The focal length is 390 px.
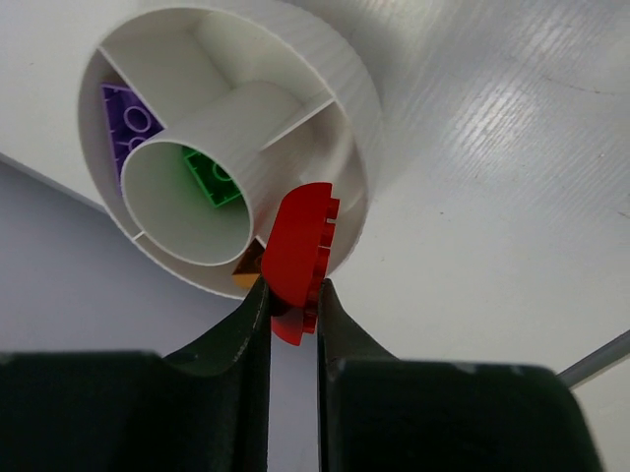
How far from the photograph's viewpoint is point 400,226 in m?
0.279

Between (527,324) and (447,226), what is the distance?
110 mm

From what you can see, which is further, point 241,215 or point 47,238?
point 47,238

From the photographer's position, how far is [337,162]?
243 millimetres

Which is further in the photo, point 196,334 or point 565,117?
point 196,334

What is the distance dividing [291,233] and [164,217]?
7.9 cm

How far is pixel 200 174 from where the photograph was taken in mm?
201

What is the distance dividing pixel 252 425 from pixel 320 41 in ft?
0.507

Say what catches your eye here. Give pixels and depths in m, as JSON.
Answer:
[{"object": "red lego", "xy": [300, 256], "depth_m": 0.146}, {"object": "purple lego", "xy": [126, 122], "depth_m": 0.201}, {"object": "orange lego", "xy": [247, 264], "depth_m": 0.225}, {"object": "green lego", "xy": [212, 177], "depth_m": 0.206}, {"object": "round white tub", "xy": [335, 88], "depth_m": 0.151}]

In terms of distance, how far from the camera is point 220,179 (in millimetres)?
206

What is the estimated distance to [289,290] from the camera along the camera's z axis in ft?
0.461

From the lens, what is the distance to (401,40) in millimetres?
212

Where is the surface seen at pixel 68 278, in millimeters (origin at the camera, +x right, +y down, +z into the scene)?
(-219, 36, 341)

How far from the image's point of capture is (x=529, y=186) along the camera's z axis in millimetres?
237

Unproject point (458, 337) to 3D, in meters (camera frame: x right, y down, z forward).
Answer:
(0.123, 0.084, 0.325)

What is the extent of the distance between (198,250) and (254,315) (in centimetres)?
9.6

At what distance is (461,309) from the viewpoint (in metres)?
0.307

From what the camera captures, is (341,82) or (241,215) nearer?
(341,82)
